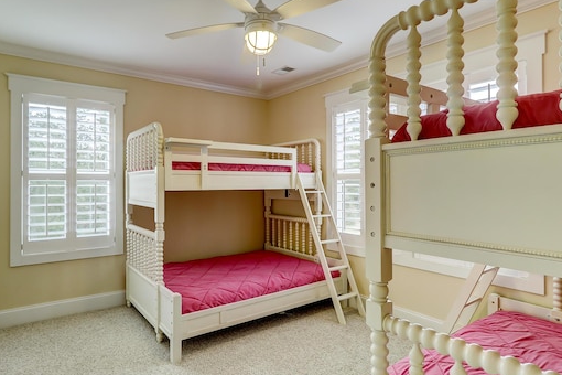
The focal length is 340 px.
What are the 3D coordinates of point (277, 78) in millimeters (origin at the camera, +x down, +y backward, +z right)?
(-1362, -4295, -62)

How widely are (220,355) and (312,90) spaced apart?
3.16 m

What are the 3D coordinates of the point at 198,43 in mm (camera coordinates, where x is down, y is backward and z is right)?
(-1346, -3144, -777)

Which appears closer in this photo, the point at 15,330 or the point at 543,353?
the point at 543,353

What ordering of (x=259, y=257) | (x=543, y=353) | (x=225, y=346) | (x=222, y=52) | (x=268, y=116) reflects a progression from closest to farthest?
(x=543, y=353) < (x=225, y=346) < (x=222, y=52) < (x=259, y=257) < (x=268, y=116)

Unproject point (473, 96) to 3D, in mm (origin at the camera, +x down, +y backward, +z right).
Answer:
(-757, -2992, 1596)

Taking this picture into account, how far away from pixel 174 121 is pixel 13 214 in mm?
1952

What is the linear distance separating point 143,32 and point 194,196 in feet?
6.44

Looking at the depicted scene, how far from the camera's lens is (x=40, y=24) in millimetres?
2688

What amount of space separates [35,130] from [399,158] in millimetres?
3500

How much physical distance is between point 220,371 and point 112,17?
9.39 ft

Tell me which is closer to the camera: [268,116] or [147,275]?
[147,275]

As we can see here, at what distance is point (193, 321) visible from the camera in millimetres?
2678

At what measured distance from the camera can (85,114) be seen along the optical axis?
3.44 meters

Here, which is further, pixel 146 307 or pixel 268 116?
pixel 268 116

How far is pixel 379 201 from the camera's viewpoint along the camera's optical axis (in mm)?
1174

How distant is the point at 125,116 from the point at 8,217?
154 centimetres

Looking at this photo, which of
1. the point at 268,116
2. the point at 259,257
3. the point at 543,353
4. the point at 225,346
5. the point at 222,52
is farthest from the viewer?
the point at 268,116

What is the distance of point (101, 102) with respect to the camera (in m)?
3.54

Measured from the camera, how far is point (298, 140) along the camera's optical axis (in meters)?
4.36

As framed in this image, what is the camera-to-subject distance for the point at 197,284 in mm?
3094

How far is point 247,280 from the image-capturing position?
3228mm

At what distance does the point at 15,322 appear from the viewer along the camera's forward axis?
3052 millimetres
